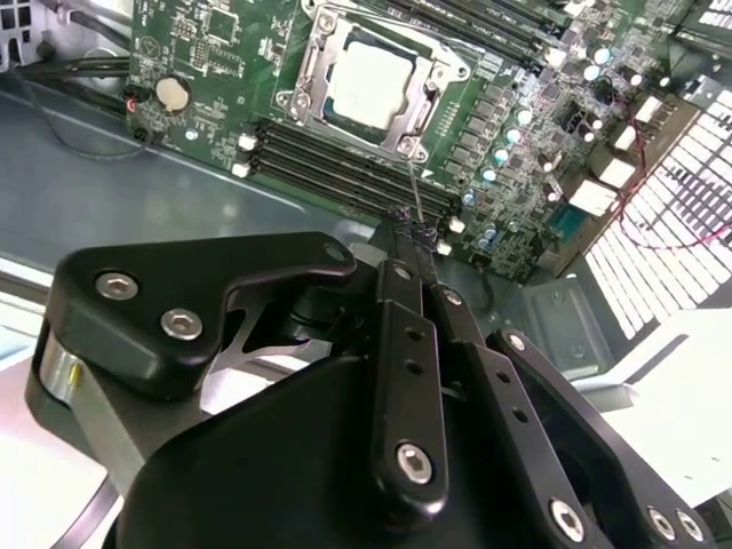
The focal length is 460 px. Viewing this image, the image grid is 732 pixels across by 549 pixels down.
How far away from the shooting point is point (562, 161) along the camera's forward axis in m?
0.289

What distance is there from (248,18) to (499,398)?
0.849 ft

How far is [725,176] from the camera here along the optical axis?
201 mm

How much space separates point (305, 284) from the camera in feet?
0.340

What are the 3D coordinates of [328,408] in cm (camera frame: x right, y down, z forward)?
(-0.6, 2.3, 7.6)

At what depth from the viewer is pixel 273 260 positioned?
3.85 inches

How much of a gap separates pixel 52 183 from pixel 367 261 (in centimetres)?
21.2

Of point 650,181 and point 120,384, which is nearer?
point 120,384

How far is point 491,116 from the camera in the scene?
274 mm

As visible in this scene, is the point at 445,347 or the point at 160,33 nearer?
the point at 445,347

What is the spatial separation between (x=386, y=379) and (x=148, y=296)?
0.136ft

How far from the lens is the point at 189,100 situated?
0.285 meters

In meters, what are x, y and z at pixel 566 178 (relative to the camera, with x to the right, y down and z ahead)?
(0.131, -0.060, 0.291)

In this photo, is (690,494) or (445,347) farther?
(690,494)

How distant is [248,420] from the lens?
0.067 meters

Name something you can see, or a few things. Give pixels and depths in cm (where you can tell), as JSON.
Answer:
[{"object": "thin wire lever", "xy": [418, 203]}, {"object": "silver cpu cover", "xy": [427, 105], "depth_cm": 27.0}]

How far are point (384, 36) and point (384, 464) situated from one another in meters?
0.251

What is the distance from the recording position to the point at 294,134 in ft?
0.963
